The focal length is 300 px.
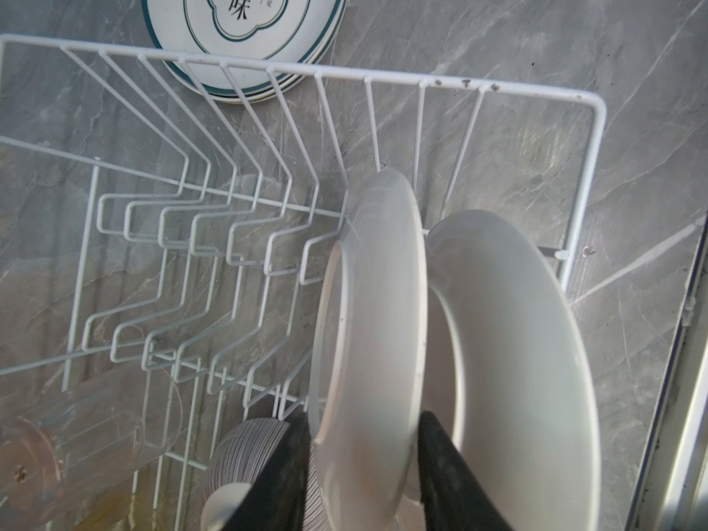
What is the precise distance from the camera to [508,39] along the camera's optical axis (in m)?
0.22

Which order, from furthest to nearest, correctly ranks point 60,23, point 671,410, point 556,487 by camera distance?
point 60,23
point 671,410
point 556,487

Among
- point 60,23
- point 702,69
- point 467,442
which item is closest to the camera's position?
point 467,442

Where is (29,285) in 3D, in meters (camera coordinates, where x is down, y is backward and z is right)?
(0.020, -0.340, -0.354)

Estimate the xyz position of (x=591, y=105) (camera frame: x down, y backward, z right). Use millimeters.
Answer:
(-60, -115, 96)

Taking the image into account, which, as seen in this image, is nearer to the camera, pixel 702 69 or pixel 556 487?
pixel 556 487

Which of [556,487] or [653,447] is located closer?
[556,487]

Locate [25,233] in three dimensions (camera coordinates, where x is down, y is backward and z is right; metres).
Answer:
(-0.033, -0.338, -0.359)

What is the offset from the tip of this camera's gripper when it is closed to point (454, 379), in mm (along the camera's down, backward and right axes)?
(-7, -22, 37)

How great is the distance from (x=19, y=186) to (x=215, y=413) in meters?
0.32

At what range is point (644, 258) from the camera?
0.21 m

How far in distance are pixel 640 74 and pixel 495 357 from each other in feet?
0.81

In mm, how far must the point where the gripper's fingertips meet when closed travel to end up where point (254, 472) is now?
162

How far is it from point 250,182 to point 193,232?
0.07 meters

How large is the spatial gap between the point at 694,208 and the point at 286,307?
321 mm

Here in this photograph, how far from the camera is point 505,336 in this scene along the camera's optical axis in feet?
0.33

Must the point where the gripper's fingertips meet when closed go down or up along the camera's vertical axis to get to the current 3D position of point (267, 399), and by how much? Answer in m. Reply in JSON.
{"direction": "down", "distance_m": 0.065}

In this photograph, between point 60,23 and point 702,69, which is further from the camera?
point 60,23

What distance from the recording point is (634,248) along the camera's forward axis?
0.21m

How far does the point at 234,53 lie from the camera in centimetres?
25.2

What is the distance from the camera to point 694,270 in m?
0.21

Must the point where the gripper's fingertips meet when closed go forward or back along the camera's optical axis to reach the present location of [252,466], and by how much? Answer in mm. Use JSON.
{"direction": "forward", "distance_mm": 120}

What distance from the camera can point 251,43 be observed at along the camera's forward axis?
0.25m

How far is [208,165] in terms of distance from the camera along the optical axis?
0.28 meters

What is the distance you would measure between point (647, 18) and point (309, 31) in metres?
0.25

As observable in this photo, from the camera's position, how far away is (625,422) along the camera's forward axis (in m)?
0.22

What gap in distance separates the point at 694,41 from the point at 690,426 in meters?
0.26
